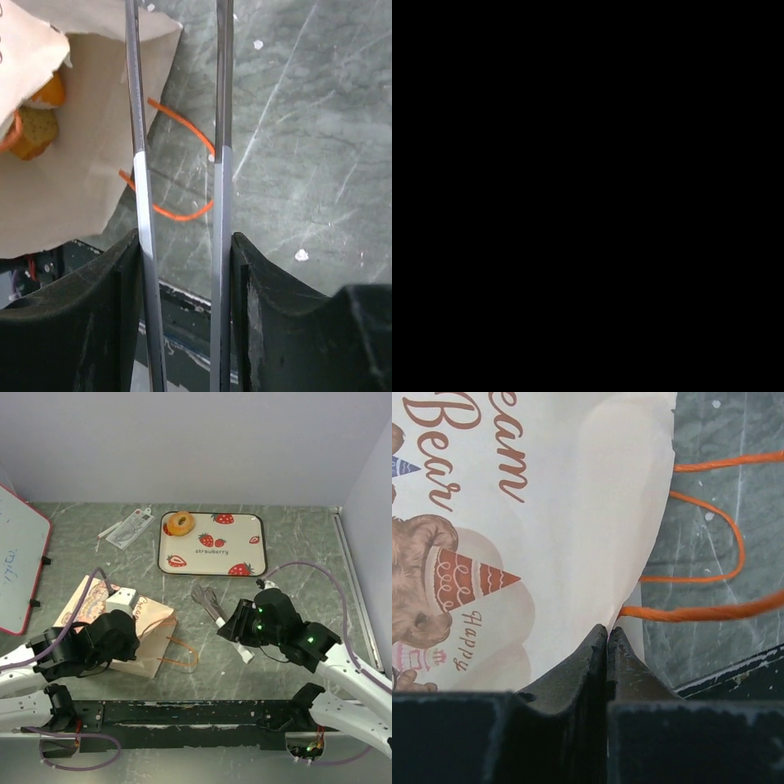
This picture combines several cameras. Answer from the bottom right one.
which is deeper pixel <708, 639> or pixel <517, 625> pixel <708, 639>
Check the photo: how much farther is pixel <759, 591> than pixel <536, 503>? 91 millimeters
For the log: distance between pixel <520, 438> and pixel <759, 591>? 235 millimeters
